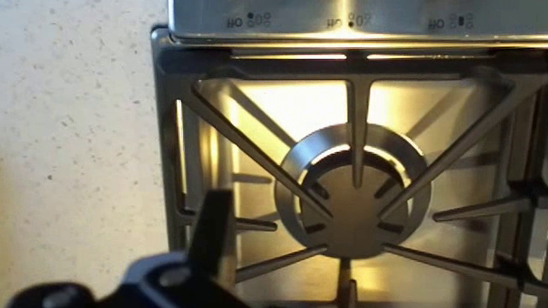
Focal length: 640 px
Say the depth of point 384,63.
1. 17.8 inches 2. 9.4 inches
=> 1
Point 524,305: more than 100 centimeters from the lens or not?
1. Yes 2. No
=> 2
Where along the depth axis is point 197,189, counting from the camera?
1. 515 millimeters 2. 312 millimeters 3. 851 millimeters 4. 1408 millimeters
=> 1
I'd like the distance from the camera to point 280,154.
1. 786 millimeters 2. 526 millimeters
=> 2
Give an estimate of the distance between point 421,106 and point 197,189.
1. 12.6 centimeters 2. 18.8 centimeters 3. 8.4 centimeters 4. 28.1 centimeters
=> 2
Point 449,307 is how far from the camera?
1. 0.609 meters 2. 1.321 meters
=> 1
